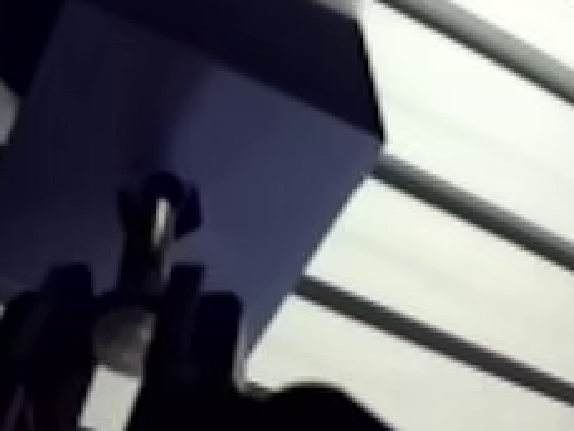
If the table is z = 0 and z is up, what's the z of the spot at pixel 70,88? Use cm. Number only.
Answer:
7.0
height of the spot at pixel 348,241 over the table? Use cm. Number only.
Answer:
0.0
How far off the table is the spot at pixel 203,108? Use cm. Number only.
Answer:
7.0
